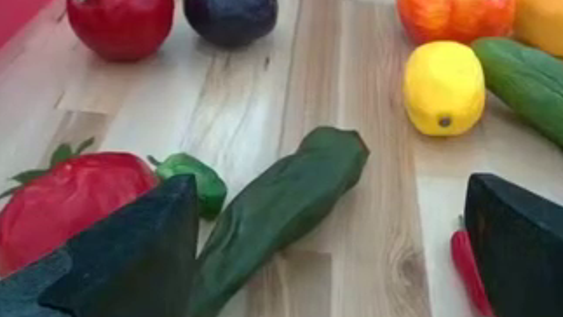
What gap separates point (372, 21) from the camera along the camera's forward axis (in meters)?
0.431

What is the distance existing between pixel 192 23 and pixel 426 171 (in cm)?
18.1

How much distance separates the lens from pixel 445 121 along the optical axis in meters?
0.309

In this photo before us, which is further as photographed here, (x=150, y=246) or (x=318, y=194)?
(x=318, y=194)

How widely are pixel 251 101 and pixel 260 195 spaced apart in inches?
4.42

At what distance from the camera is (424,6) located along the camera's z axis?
0.373 m

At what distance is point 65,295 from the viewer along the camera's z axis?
0.064 meters

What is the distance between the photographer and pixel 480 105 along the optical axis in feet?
1.030

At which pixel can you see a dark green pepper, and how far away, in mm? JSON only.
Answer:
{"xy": [276, 204], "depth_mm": 247}

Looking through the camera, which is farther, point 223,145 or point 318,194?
point 223,145

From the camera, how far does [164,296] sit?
0.088 metres

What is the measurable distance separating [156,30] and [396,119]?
161 mm

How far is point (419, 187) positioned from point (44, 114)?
0.716 feet

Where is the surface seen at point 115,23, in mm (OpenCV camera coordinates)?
(-100, -82, 335)

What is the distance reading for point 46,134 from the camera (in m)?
0.318

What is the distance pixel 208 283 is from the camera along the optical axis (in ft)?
0.742

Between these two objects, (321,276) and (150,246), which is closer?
(150,246)

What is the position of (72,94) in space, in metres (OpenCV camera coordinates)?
(-0.129, -0.040, 0.346)
